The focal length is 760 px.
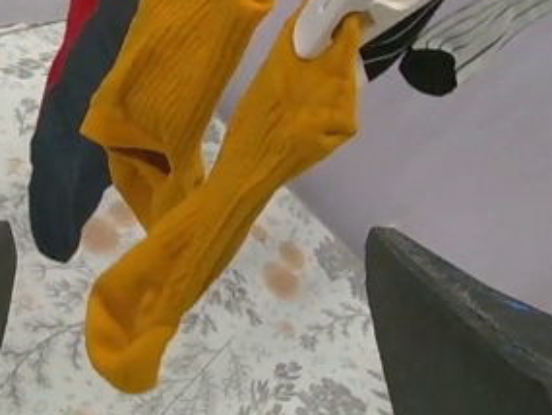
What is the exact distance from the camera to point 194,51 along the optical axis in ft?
0.84

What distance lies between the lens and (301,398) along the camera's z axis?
0.63m

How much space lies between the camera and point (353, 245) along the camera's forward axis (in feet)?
2.73

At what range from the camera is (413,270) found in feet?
0.40

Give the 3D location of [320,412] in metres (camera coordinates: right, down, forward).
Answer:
(0.034, 0.164, 0.635)

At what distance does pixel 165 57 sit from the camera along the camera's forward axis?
0.26 m

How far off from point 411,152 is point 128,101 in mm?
537

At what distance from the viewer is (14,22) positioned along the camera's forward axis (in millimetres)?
738

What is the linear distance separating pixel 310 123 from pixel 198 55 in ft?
0.24

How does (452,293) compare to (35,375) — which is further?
(35,375)

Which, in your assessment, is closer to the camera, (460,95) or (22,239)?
(22,239)

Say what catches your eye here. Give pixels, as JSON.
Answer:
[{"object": "navy sock", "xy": [78, 107]}]

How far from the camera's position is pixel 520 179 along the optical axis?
28.72 inches

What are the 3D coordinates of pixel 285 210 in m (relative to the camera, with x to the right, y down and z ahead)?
(0.008, 0.002, 0.782)

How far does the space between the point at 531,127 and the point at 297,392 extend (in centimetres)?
31.7

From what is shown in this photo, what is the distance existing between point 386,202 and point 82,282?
0.35 m

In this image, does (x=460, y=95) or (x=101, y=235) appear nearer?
(x=101, y=235)

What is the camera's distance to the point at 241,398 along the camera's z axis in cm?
59.8
